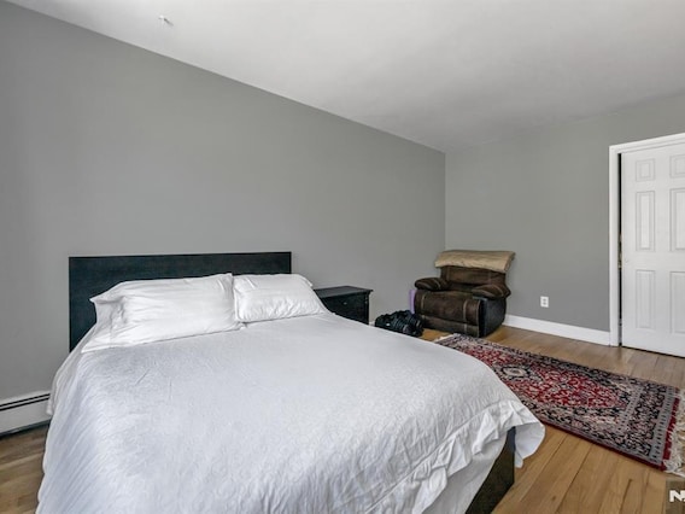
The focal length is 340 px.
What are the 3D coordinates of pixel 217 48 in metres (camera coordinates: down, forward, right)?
(-1.53, 2.52, -0.91)

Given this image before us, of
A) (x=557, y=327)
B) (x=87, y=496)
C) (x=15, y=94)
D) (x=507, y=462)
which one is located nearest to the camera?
(x=87, y=496)

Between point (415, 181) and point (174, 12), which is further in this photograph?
point (415, 181)

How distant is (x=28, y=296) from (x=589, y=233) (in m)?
5.01

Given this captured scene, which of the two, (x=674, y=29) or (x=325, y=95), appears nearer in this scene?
(x=674, y=29)

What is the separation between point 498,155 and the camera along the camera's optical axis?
4.47 m

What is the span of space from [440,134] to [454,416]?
3864mm

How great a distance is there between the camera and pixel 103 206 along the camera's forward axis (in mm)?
2396

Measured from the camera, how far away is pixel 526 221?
423 centimetres

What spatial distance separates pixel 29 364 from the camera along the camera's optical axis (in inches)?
86.5

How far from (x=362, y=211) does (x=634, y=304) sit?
3106 millimetres

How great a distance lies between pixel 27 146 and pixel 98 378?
5.48ft

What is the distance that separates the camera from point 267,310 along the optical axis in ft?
7.76

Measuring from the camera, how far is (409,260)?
4576 millimetres

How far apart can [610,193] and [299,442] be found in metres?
4.15

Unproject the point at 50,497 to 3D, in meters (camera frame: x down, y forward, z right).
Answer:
(0.71, 1.03, -0.86)

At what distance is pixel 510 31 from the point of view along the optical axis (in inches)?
87.2

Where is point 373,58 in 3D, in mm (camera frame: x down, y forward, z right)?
(-1535, 2587, 244)

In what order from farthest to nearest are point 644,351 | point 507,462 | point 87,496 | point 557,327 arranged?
point 557,327
point 644,351
point 507,462
point 87,496

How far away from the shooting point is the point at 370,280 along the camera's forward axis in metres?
4.09

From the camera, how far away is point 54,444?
131cm

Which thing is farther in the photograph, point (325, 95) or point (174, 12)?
point (325, 95)

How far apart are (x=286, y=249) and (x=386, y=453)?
251 centimetres
